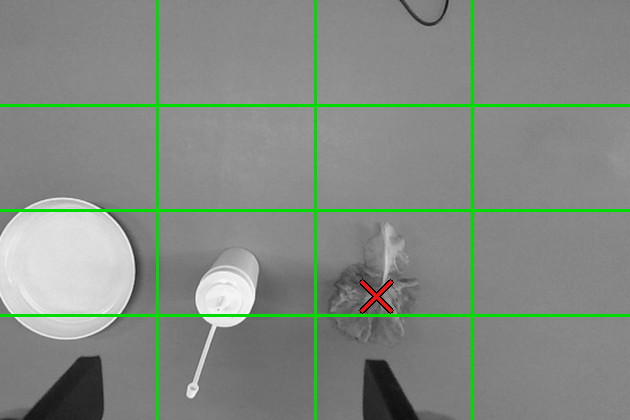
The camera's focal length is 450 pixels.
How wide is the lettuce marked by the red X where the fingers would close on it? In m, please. roughly 0.106 m
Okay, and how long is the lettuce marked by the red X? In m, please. roughly 0.158 m
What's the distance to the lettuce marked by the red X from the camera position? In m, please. roughly 0.614 m
